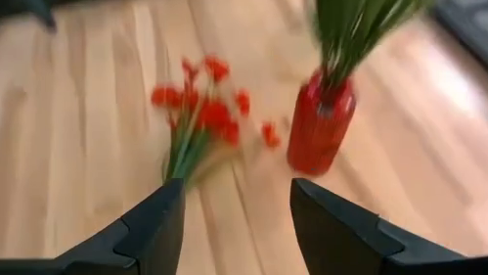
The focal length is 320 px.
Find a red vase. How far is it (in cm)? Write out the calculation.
Position in the image: (325, 109)
Endpoints: (294, 116), (345, 131)
Size in pixels = √((345 - 294)² + (131 - 116)²) = 53 px
Real size ≈ 4.8 cm
Distance from the camera = focal length × real size / size in pixels = 320 × 4.8 / 53 = 29.0 cm
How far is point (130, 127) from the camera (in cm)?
42.3
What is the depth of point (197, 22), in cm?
53.0
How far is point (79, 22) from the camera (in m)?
0.562
